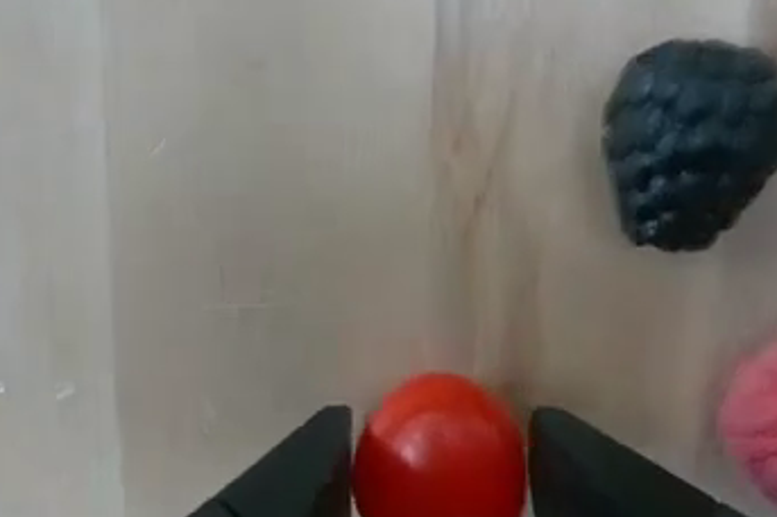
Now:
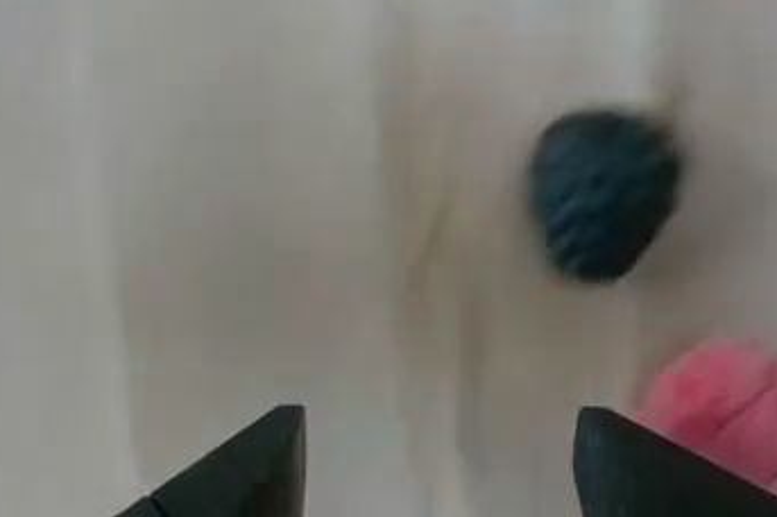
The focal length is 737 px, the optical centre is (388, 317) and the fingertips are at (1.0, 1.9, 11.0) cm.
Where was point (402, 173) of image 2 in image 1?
[455, 110]
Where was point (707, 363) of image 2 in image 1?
out of view
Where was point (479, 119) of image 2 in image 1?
[552, 51]
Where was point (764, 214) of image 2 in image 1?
out of view
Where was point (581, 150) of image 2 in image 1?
[677, 82]
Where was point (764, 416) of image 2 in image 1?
out of view
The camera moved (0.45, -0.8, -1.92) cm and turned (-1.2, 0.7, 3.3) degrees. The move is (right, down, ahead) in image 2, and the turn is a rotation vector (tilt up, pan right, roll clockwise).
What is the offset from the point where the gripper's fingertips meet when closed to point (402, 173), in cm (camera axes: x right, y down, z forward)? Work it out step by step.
In image 1: (455, 110)
Lens distortion: small
With the camera's turn undone = (455, 110) rotated by (1.2, -0.7, -3.3) degrees = (434, 90)
Parallax in y = 90 - 173 = -83 px
Pixels from centre = 90 - 317 = -227 px
Depth = (focal length · move down - pixels from centre · move ahead) / parallax = (737 · (-0.8) - (-227) · (-1.92)) / (-83) = (-589.6 - 435.84) / (-83) = -1025.44 / (-83) = 12.4 cm
Right of the camera = (x - centre x) · depth / focal length = (402 - 388) · 12.4 / 737 = 0.2 cm
Down from the camera = (y - centre y) · depth / focal length = (173 - 317) · 12.4 / 737 = -2.4 cm
From the fingertips = (right, down, depth) - fingertips = (0.2, -2.4, 12.4) - (1.0, 1.9, 11.0) = (-0.8, -4.3, 1.4) cm
Between the fingers? no
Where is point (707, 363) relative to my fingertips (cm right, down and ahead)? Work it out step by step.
In image 1: out of view, so can't triangulate
Depth by eye ≈ 12.4 cm
Right of the camera = (x - centre x) · depth / focal length = (707 - 388) · 12.4 / 737 = 5.4 cm
Down from the camera = (y - centre y) · depth / focal length = (363 - 317) · 12.4 / 737 = 0.8 cm
From the fingertips = (right, down, depth) - fingertips = (5.4, 0.8, 12.4) - (1.0, 1.9, 11.0) = (4.4, -1.1, 1.4) cm
Between the fingers? no
